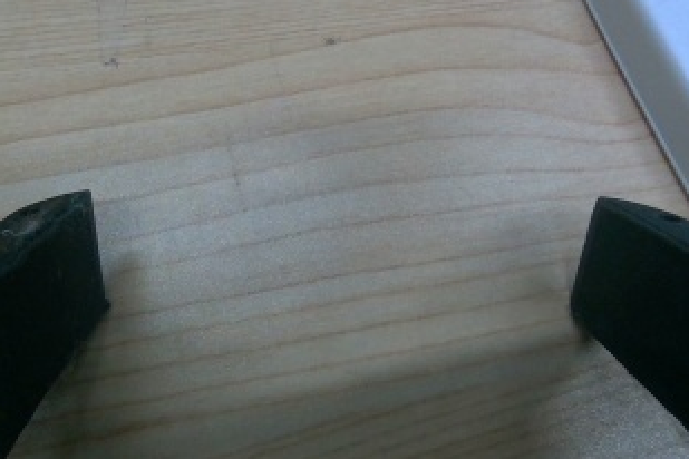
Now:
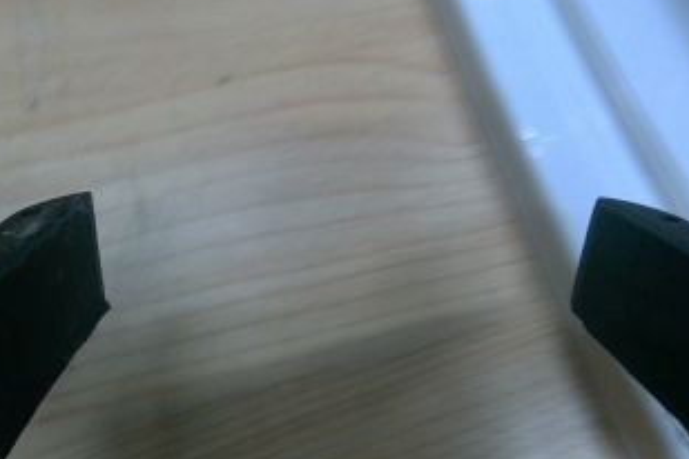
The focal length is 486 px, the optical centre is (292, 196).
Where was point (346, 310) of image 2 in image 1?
[492, 315]
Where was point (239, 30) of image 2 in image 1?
out of view
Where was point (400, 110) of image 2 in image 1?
[540, 82]
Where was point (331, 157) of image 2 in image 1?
[461, 131]
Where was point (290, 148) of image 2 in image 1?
[413, 119]
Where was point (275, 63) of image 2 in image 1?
[390, 24]
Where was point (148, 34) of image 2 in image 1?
out of view
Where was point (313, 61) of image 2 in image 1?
[434, 23]
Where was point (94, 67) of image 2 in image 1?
[183, 21]
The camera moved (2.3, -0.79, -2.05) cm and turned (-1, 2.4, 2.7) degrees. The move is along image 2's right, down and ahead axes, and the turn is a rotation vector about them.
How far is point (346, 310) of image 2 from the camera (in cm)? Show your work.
Match in image 1: (492, 315)
Lens distortion: small
Corrected for the turn = (492, 315) rotated by (1, -2.4, -2.7) degrees = (473, 295)
Shift in x = 473 - 346 = 127 px
Pixels from centre = 473 - 292 = 181 px
Depth = (focal length * move right - pixels from centre * move ahead) / shift = (486 * 2.3 - 181 * (-2.05)) / 127 = (1117.8 - (-371.05)) / 127 = 1488.85 / 127 = 11.7 cm
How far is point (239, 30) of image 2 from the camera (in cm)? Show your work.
Match in image 1: out of view, so can't triangulate
Depth ≈ 15.1 cm
